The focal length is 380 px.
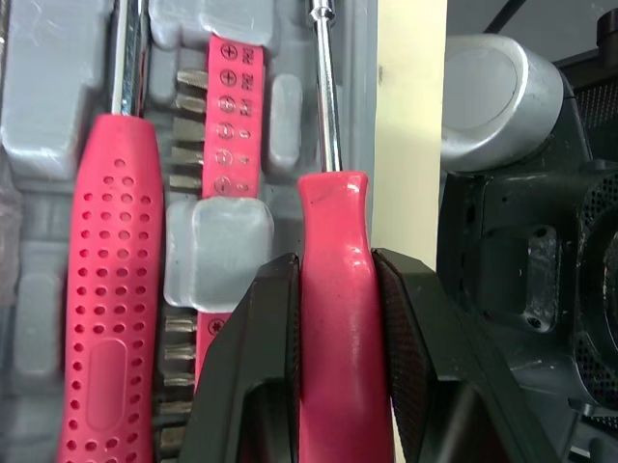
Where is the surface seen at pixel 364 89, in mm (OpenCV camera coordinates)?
(19, -47, 124)

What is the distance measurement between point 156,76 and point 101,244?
0.05 m

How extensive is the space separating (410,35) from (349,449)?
0.16m

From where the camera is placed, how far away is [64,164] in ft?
0.32

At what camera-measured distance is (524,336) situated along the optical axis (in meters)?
0.22

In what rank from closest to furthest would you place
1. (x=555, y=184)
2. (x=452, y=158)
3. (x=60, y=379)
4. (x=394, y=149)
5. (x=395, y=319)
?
(x=395, y=319) < (x=60, y=379) < (x=394, y=149) < (x=555, y=184) < (x=452, y=158)

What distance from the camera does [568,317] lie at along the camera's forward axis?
19.2 cm

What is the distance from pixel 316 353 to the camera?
0.08 metres

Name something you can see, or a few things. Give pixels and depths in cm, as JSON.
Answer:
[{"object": "screwdriver", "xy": [328, 206], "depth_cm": 9.3}]

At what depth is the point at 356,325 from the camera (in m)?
0.08

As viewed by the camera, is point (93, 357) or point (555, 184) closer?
point (93, 357)

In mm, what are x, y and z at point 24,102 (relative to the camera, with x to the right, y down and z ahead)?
(-70, -32, 93)

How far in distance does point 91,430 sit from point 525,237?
218 millimetres

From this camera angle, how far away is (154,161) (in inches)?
4.05

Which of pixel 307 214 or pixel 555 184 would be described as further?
pixel 555 184

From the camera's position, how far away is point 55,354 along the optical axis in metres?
0.10

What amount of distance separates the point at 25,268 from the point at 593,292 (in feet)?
0.76

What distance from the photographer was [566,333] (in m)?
0.19
